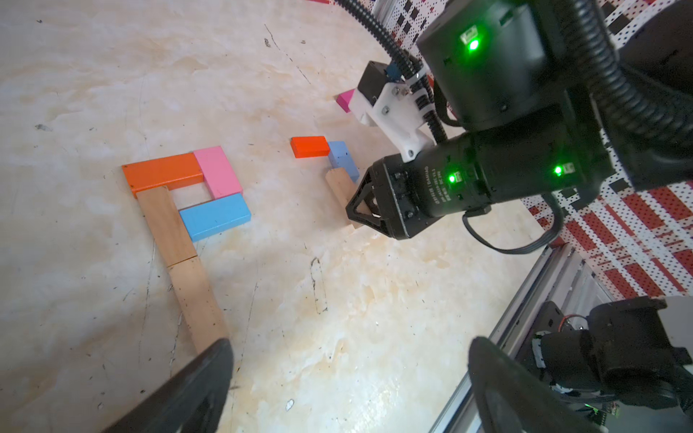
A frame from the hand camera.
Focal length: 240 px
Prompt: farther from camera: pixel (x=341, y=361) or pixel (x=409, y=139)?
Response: Pixel (x=341, y=361).

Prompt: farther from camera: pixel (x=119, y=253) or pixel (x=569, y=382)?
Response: Pixel (x=569, y=382).

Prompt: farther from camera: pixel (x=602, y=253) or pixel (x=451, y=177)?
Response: Pixel (x=602, y=253).

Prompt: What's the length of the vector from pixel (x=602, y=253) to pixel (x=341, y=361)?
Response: 0.591 metres.

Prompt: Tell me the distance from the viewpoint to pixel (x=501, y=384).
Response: 0.074 metres.

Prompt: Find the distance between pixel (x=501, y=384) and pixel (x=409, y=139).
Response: 0.172 metres.

